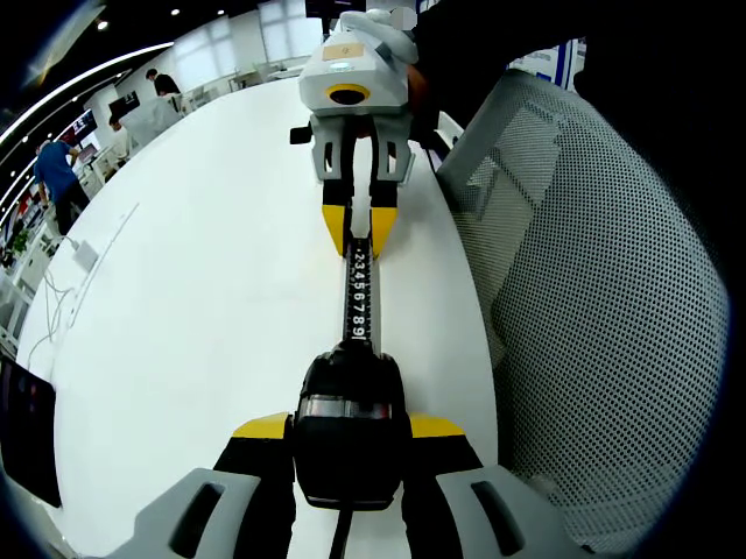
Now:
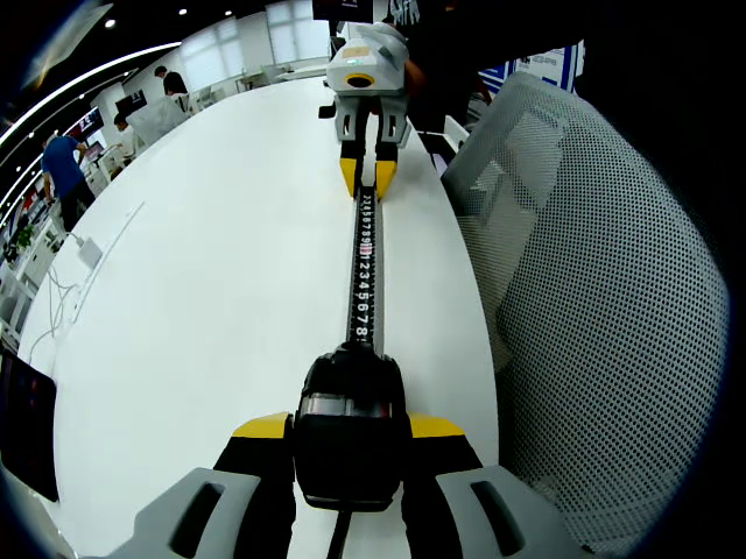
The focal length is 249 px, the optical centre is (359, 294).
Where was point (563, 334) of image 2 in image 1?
[560, 331]
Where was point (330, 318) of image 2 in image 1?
[326, 319]
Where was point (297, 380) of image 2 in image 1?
[296, 380]
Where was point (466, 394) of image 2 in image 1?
[465, 392]
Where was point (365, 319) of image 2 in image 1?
[362, 320]
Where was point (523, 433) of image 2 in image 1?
[522, 430]
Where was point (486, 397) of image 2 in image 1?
[484, 395]
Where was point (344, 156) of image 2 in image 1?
moved
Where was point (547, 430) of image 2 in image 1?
[546, 426]
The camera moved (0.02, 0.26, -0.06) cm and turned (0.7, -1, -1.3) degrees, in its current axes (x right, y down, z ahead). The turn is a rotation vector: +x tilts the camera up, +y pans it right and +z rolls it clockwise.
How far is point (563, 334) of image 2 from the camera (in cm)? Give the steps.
Same point in image 1: (560, 331)
Lens distortion: too large to triangulate
Estimated depth ≈ 13.9 cm
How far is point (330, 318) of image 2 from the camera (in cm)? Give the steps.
Same point in image 1: (326, 319)
Lens distortion: small
With the camera's turn undone = (326, 319) rotated by (-0.7, 1, 1.3) degrees = (330, 321)
Shift in y = 321 - 318 = 3 px, too small to triangulate
Estimated depth ≈ 19.9 cm
